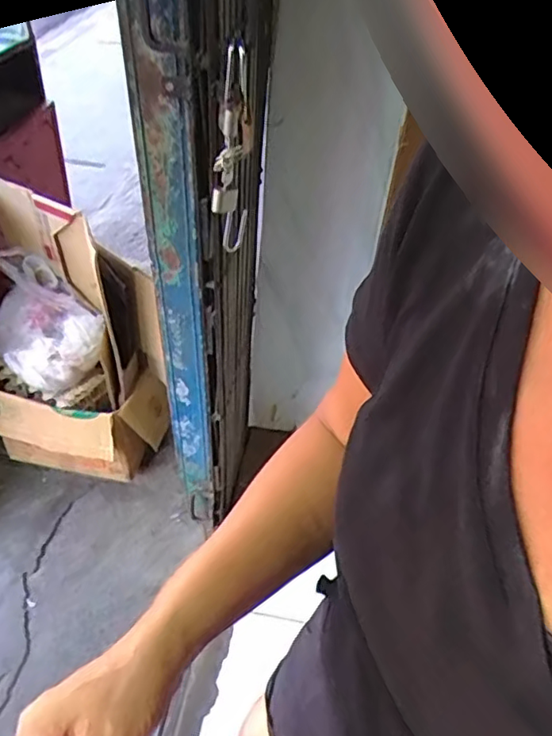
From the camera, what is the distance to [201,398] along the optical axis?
3.925 feet

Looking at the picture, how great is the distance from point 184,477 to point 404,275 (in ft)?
3.986

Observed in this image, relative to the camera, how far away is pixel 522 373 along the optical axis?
21.8cm

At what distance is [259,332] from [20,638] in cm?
91.2

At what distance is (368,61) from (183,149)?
0.466 meters

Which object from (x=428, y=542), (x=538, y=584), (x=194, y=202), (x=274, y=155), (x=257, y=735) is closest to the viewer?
(x=538, y=584)

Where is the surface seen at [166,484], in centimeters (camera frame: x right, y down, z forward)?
(-30.6, 32.6, 162.6)

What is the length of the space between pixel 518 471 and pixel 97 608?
142.0 cm

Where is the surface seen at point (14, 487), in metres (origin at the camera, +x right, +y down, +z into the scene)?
(-0.729, 0.333, 1.628)

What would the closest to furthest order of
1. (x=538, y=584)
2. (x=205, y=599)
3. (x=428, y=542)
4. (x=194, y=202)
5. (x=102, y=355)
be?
(x=538, y=584) → (x=428, y=542) → (x=205, y=599) → (x=194, y=202) → (x=102, y=355)

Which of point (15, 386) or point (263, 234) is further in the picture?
point (15, 386)

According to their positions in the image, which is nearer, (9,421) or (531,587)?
(531,587)

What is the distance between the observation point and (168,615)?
1.205 ft

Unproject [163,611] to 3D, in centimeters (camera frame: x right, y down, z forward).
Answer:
(-7.1, 15.4, 37.0)

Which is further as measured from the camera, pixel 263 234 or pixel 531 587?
pixel 263 234

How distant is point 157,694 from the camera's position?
0.343 m

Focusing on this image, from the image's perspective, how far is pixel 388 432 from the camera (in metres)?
0.291

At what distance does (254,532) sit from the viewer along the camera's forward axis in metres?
0.416

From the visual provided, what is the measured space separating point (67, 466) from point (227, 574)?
122.6cm

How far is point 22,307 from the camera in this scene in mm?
1374

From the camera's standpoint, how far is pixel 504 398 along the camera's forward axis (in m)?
0.222

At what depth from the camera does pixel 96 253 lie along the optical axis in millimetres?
1148

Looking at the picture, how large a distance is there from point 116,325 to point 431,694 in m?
1.151
